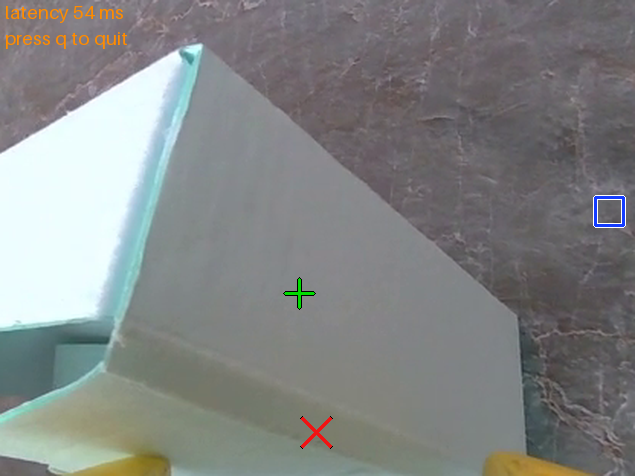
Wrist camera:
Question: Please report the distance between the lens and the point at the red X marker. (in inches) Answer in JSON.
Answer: {"value_in": 3.2}

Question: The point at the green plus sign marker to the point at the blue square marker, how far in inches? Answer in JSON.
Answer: {"value_in": 3.4}

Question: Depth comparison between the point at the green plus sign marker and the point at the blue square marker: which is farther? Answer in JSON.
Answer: {"value": "point at the blue square marker"}

